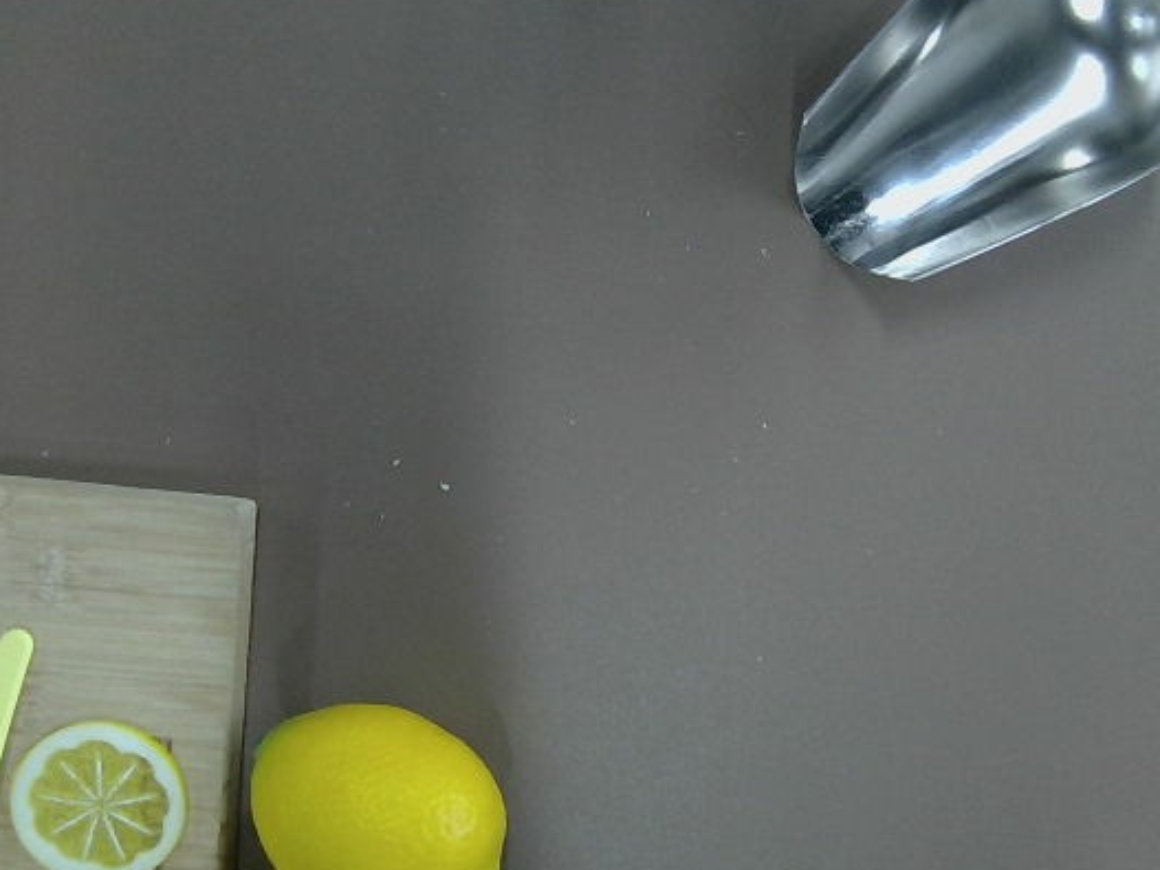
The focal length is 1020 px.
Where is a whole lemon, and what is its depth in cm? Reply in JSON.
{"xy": [381, 813], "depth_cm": 32.2}
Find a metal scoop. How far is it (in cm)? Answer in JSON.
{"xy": [1059, 58], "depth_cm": 34.2}
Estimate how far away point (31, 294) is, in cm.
35.9
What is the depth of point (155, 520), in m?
0.351
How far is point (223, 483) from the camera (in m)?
0.367
